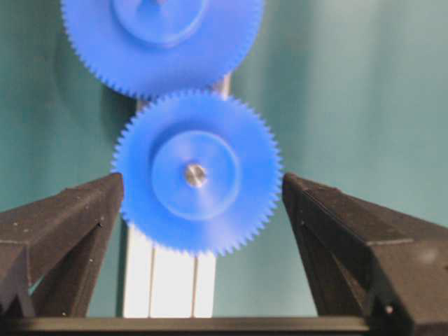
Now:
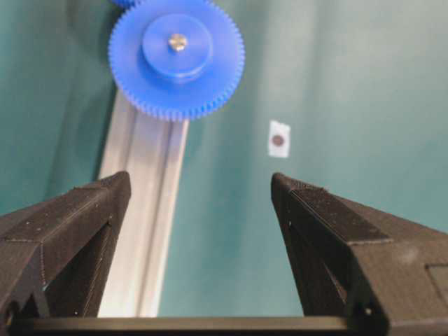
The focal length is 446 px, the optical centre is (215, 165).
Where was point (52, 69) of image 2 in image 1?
[40, 160]
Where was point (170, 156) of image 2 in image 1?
[198, 267]
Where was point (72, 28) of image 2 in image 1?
[54, 96]
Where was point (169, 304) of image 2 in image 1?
out of view
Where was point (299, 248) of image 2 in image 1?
on the gripper
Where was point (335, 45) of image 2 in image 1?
[403, 66]
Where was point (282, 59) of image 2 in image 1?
[330, 98]
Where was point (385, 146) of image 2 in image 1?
out of view
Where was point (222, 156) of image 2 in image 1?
[262, 250]
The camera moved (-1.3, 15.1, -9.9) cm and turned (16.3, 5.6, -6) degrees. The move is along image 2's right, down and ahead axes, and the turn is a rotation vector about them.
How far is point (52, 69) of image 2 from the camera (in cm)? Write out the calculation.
Match in image 1: (40, 160)
Lens distortion: small
Corrected for the turn = (40, 160) rotated by (-16.3, -5.6, 6) degrees = (-25, 270)
Parallax in y = 270 - 69 = 201 px
Pixels from centre = 270 - 165 = 105 px
Depth = (focal length × move down - pixels from centre × move ahead) / parallax = (446 × 15.1 - 105 × (-9.9)) / 201 = (6734.6 - (-1039.5)) / 201 = 7774.1 / 201 = 38.7 cm
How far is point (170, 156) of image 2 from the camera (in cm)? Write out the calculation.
Match in image 1: (198, 267)
Lens distortion: small
Corrected for the turn = (198, 267) rotated by (-16.3, -5.6, 6) degrees = (130, 411)
Parallax in y = 411 - 156 = 255 px
Pixels from centre = 411 - 165 = 246 px
Depth = (focal length × move down - pixels from centre × move ahead) / parallax = (446 × 15.1 - 246 × (-9.9)) / 255 = (6734.6 - (-2435.4)) / 255 = 9170 / 255 = 36.0 cm
